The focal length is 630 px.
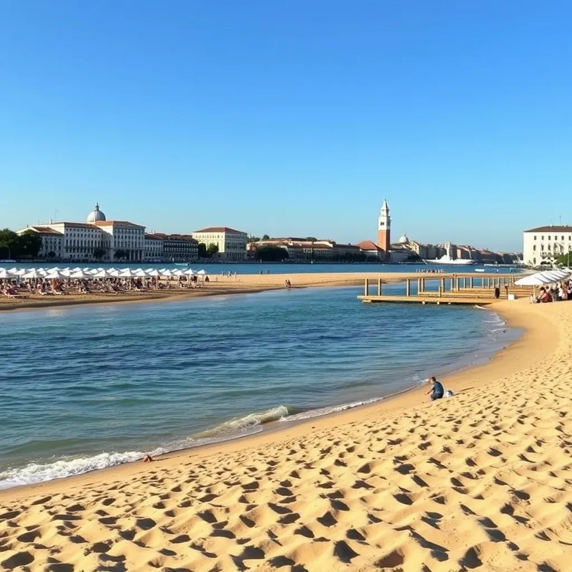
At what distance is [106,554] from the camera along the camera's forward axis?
3.64 metres

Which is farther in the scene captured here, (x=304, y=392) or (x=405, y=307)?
(x=405, y=307)

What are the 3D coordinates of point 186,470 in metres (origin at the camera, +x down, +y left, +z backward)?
(1.96, 1.06, -6.70)

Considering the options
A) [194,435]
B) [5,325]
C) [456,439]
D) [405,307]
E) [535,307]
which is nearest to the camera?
[456,439]

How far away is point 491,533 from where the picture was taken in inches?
139

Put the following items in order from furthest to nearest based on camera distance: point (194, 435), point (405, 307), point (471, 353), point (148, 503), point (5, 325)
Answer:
point (405, 307), point (5, 325), point (471, 353), point (194, 435), point (148, 503)

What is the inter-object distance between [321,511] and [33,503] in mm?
2929

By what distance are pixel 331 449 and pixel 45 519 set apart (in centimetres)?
288

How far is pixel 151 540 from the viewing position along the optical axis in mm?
3861

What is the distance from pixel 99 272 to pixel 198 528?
50.1 metres

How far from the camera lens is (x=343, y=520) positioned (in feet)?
12.9

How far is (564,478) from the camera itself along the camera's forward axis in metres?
4.50

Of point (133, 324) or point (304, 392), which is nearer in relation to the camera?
point (304, 392)

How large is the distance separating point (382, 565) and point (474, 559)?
0.47m

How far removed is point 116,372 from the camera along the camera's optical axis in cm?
1554

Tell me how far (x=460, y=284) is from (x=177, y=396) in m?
67.2

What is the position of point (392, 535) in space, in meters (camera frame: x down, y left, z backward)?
(1.42, -0.61, -3.58)

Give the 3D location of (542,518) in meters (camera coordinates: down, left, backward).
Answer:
(1.38, -1.53, -3.74)

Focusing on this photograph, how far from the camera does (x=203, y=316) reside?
32438 mm

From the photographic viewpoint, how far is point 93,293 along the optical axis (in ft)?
145

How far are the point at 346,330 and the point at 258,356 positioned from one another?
8196 millimetres

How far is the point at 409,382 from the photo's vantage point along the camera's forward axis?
13.4 metres

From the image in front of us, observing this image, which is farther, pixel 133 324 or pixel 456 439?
pixel 133 324
